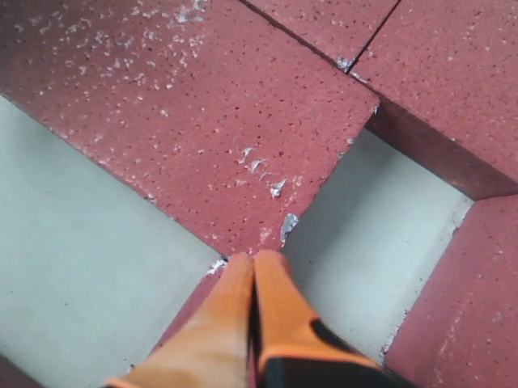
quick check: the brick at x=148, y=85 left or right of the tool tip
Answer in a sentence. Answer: In the photo, the brick at x=148, y=85 is found to the left of the gripper.
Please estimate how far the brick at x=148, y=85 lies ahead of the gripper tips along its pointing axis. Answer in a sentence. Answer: Moving straight along its axis, the tool tip reaches the level of the brick at x=148, y=85 after 0.121 m.
